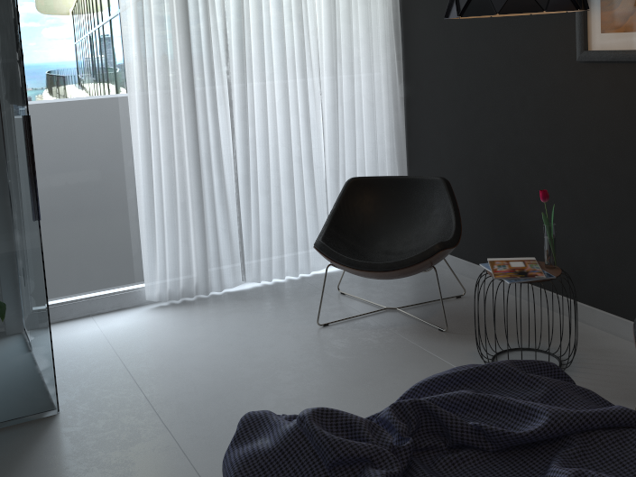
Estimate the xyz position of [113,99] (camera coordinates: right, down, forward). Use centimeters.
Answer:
(-119, -80, 456)

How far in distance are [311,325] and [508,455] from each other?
8.17 feet

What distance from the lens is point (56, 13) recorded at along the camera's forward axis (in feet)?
14.2

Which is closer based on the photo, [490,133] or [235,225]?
[490,133]

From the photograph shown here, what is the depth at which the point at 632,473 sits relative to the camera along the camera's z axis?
1.79 meters

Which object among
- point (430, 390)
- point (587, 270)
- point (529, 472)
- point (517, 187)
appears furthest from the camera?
point (517, 187)

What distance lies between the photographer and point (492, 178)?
4.60 meters

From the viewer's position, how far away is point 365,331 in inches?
166

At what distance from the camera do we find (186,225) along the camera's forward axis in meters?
4.77

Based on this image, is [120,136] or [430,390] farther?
[120,136]

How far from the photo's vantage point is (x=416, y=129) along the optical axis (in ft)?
17.1

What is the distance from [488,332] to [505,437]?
2.26m

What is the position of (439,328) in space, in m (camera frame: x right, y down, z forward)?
(0.62, 0.46, 4.16)

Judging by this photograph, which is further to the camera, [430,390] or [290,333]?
[290,333]

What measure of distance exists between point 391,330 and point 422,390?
206 centimetres

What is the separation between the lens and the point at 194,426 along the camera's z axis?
3.32m

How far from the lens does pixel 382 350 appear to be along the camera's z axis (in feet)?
13.0

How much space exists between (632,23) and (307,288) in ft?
8.04

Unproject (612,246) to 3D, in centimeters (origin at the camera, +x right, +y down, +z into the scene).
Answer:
(142, 4, 387)

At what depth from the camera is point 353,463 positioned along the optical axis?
180 cm

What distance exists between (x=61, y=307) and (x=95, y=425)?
1402 mm

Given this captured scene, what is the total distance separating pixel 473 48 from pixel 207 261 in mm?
2024

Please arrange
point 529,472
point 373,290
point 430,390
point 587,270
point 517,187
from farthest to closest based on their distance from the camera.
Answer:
point 373,290
point 517,187
point 587,270
point 430,390
point 529,472
